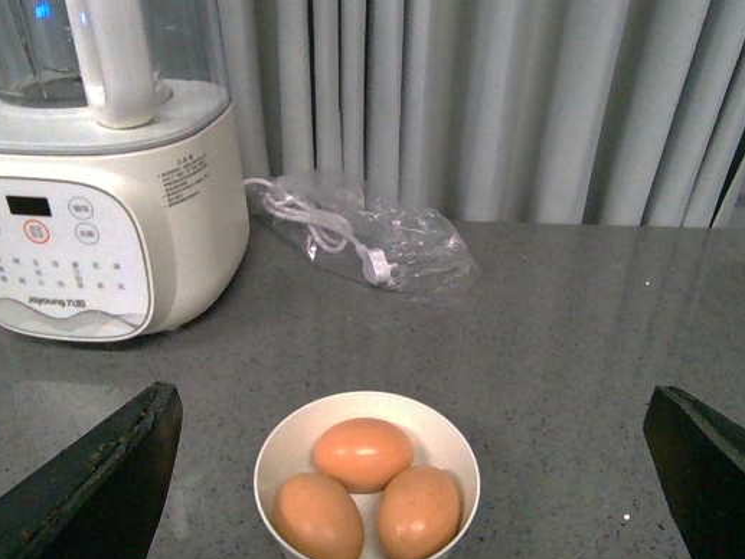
Operator: How much higher or lower than the tool line is the round white bowl near <450, 445>, as seen by the wrist camera (centimetres)? Tell me briefly.
Robot: Target offset 17.7 cm down.
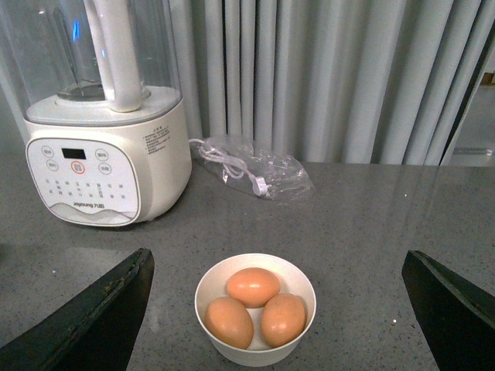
Operator: How much higher or lower than the tool line is the white bowl near <255, 308>, as seen by the wrist camera (centimetres)? Tell me briefly.
Robot: Target offset 19.9 cm down.
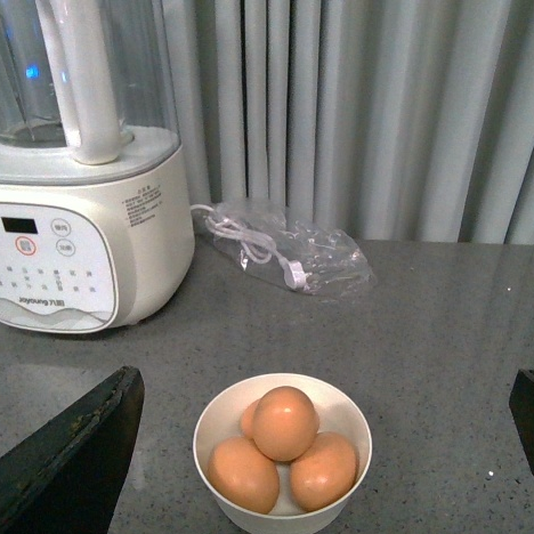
Operator: How much higher or lower than the tool line is the white bowl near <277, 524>, as seen by the wrist camera (centimetres)? Tell me briefly.
Robot: Target offset 18.5 cm down.
